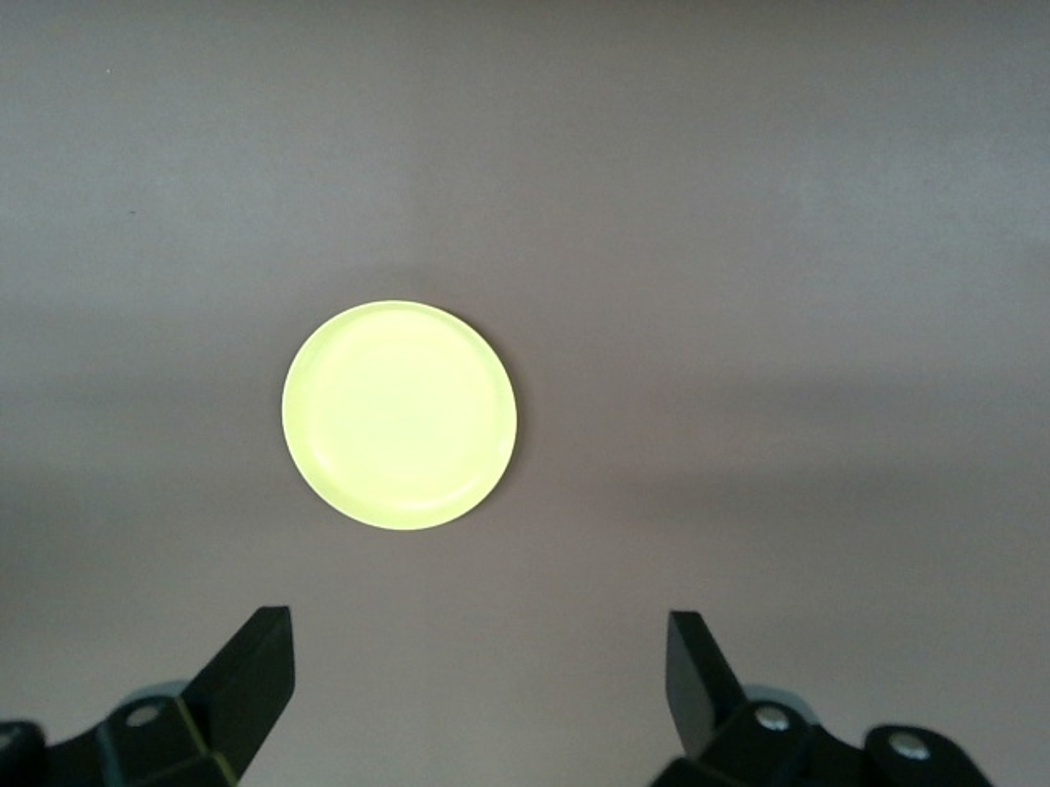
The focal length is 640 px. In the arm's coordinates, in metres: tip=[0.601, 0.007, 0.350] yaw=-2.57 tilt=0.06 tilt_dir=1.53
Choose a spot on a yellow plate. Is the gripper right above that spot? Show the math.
Yellow plate: at (397, 415)
Where the gripper would land: (526, 398)
Offset right in the image: about -0.104 m
Offset up in the image: about -0.013 m
Image right, in the arm's axes = (cos(yaw), sin(yaw)) = (cos(-2.57), sin(-2.57)) = (-0.841, -0.541)
Image up, in the arm's axes = (-sin(yaw), cos(yaw)) = (0.541, -0.841)
Move = offset right * image right + offset up * image up = -0.104 * (-0.841, -0.541) + (-0.013) * (0.541, -0.841) = (0.080, 0.067) m
Target = tip + move = (0.601, 0.007) + (0.080, 0.067) = (0.681, 0.074) m
Distance to move = sqrt(0.080^2 + 0.067^2) = 0.104 m
Lined up (within 0.02 m)? 0.104 >= 0.02, so no
